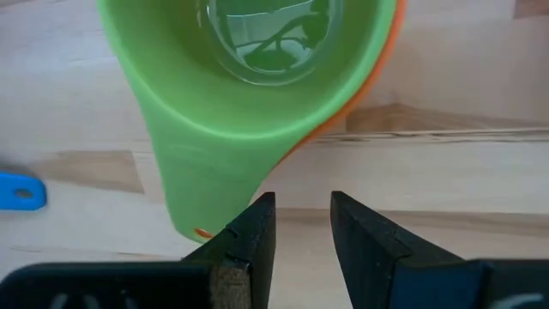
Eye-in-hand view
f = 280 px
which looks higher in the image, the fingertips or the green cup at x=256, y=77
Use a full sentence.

In the image, the green cup at x=256, y=77 appears higher than the fingertips.

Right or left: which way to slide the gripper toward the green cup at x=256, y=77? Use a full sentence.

Horizontally, the green cup at x=256, y=77 is offset from the gripper to the left.

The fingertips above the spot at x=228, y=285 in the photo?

Yes.

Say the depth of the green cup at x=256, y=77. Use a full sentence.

The camera is separated from the green cup at x=256, y=77 by 125 millimeters.

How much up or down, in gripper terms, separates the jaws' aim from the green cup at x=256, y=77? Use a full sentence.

In the gripper frame, the vertical correction needed to align with the green cup at x=256, y=77 is 44 millimeters up.

